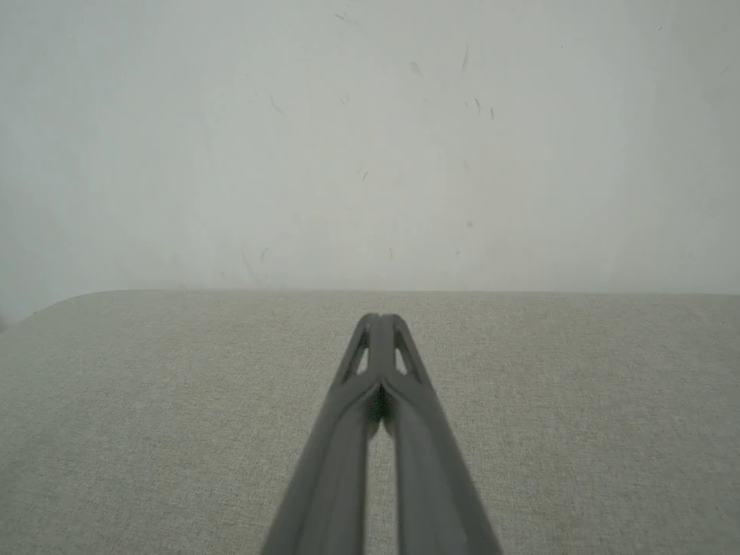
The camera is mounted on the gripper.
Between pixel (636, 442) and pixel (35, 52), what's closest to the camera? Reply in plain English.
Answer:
Looks like pixel (636, 442).
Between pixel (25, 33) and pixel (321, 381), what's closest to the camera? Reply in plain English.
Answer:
Looks like pixel (321, 381).
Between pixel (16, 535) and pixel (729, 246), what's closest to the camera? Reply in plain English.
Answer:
Looks like pixel (16, 535).
